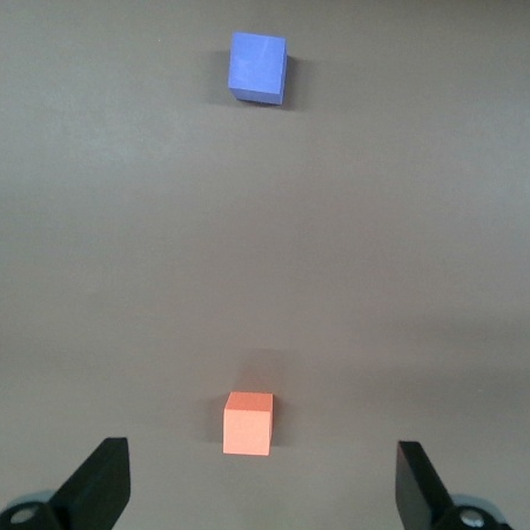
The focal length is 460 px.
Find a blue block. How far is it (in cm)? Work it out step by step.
Pixel: (259, 55)
Opposite edges: (230, 65), (284, 70)
Apparent span = sqrt((284 - 230)^2 + (70 - 65)^2) = 54 px
Physical span ≈ 6.0 cm
Depth = focal length * physical span / apparent span = 460 * 6.0 / 54 = 51.1 cm
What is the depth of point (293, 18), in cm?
55.4
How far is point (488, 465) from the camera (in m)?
0.669
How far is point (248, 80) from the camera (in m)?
0.512
